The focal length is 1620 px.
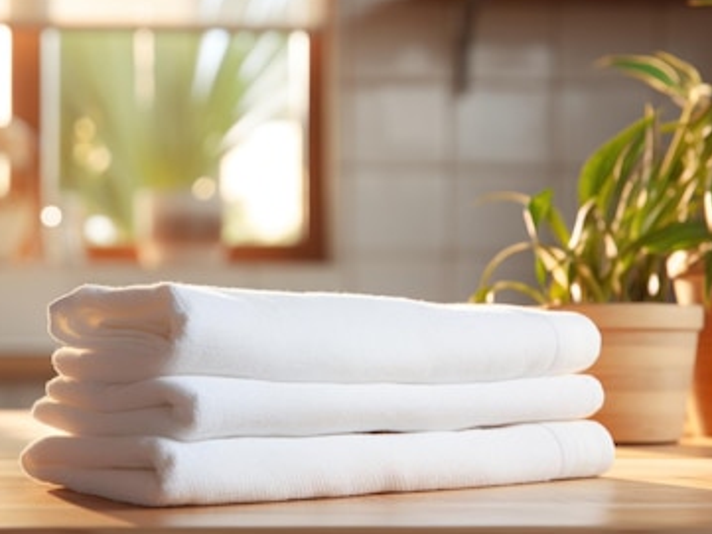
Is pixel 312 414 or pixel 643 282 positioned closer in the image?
pixel 312 414

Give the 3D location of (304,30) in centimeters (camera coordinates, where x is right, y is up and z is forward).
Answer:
(-10, 44, 304)

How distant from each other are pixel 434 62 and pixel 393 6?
0.42 ft

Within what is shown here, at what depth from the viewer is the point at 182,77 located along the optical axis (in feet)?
10.2

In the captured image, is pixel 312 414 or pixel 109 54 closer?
pixel 312 414

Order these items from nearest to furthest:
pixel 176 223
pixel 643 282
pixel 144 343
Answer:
pixel 144 343, pixel 643 282, pixel 176 223

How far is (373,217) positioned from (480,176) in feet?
0.70

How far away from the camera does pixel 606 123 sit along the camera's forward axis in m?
3.05

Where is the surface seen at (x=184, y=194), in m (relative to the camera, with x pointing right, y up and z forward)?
(-0.31, 0.13, 2.90)

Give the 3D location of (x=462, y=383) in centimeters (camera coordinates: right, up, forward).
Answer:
(5, -6, 79)

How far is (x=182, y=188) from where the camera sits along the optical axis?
121 inches

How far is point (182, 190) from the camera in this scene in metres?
2.96

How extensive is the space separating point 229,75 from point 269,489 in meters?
2.48

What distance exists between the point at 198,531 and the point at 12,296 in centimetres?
236

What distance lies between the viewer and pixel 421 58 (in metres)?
3.00

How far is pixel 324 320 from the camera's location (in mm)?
726

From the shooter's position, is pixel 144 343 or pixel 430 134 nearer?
pixel 144 343

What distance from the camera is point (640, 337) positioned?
1.05 metres

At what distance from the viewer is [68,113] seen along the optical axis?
10.0 ft

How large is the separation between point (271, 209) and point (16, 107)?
0.52 metres

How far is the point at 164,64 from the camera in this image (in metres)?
3.10

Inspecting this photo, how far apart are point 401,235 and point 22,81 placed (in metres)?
0.77

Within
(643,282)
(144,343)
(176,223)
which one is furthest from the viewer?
(176,223)
